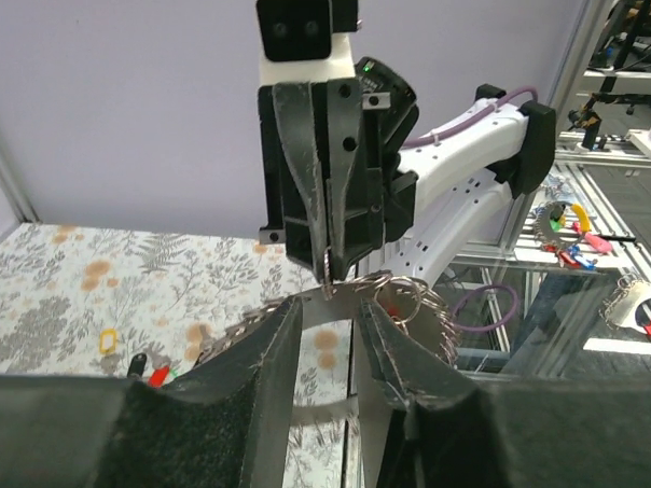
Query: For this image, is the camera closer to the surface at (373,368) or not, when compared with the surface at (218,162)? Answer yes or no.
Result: Yes.
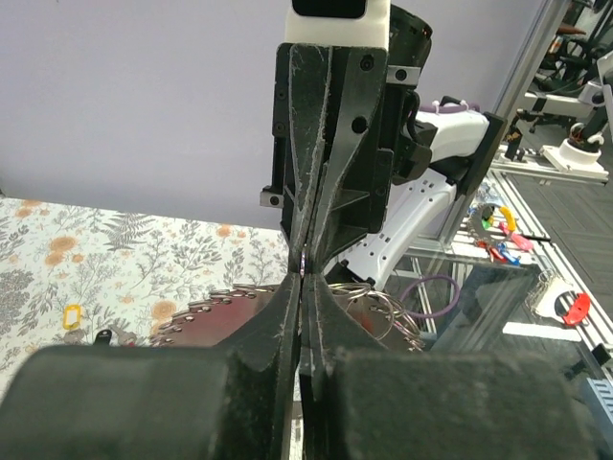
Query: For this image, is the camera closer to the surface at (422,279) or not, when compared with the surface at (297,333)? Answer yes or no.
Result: No.
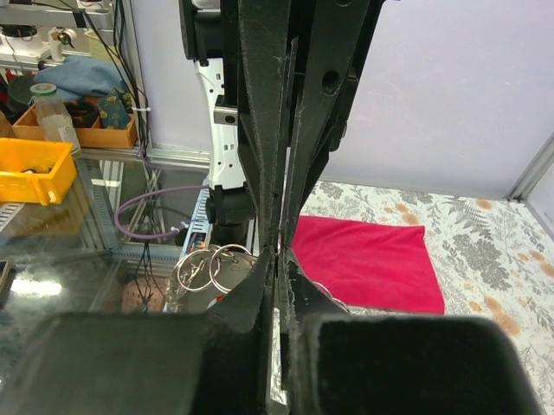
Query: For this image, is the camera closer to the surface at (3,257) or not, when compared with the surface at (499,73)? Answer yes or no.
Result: Yes.
